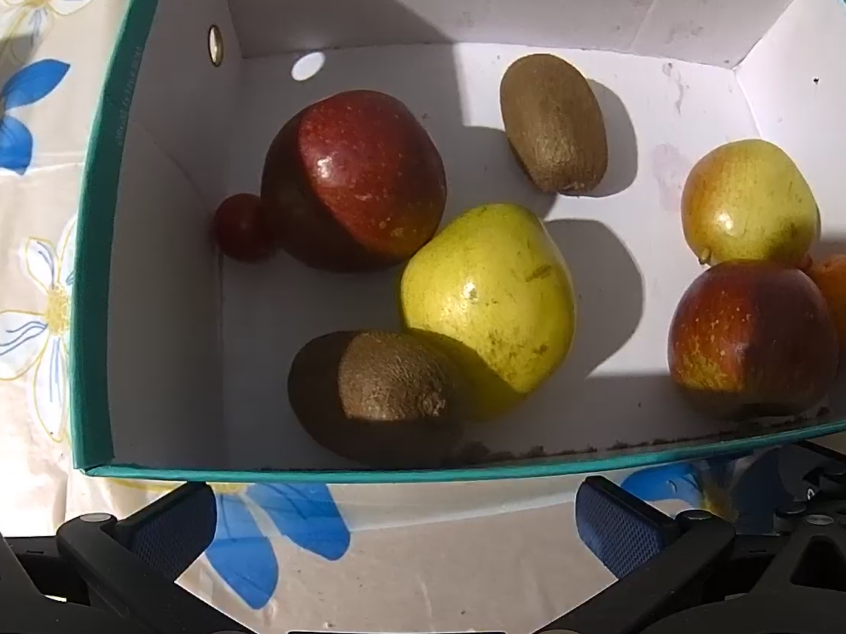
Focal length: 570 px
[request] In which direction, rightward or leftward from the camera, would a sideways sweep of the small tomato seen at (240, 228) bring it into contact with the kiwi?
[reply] Rightward
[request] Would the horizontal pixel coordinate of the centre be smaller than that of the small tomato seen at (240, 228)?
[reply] No
